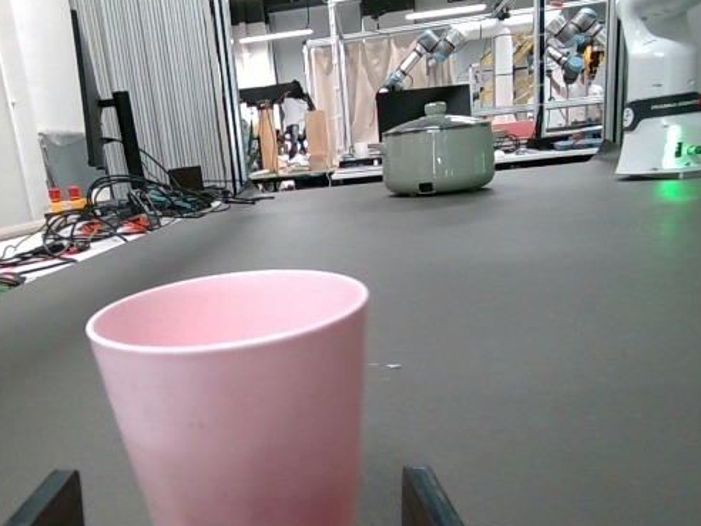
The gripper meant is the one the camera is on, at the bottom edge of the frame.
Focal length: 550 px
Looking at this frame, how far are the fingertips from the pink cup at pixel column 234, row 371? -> About 6.5cm straight-line.
